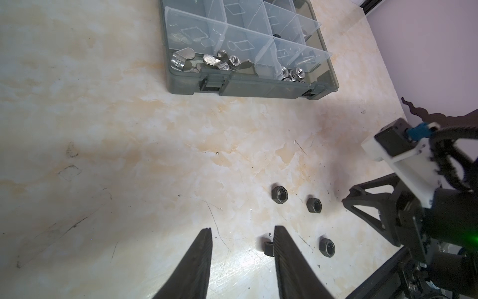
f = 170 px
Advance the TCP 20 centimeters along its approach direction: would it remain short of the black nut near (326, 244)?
No.
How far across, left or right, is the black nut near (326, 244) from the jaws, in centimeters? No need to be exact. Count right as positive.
13
